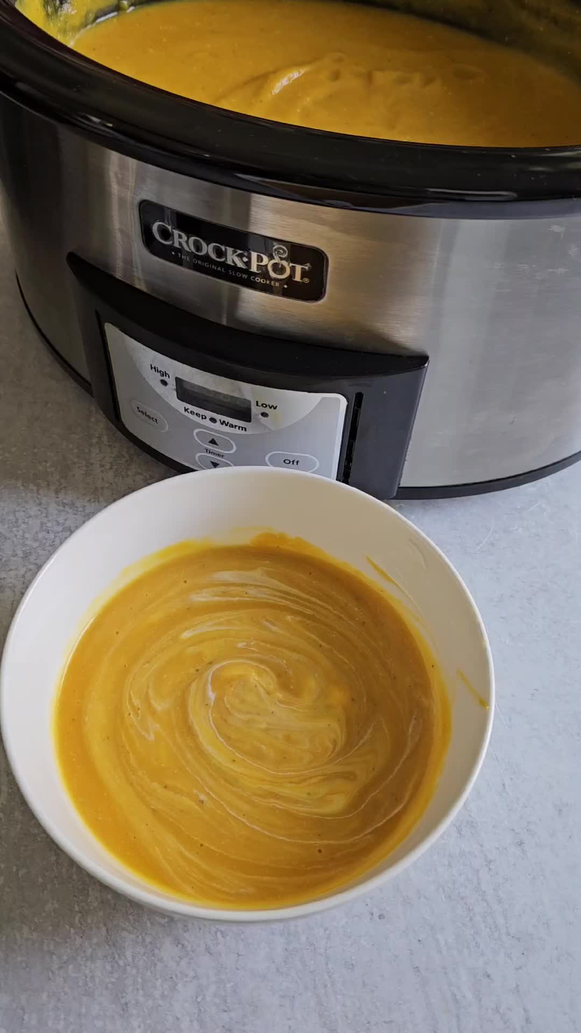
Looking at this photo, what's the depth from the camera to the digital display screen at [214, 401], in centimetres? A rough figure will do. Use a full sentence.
Along the camera's viewing axis, the digital display screen at [214, 401] is 62 cm out.
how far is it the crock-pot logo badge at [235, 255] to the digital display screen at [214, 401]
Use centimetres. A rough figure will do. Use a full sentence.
The distance separating the crock-pot logo badge at [235, 255] and the digital display screen at [214, 401] is roughly 8 cm.
